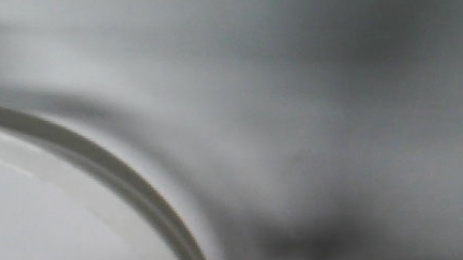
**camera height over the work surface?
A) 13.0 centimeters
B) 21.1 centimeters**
A

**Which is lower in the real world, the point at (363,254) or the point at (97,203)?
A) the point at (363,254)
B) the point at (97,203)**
A

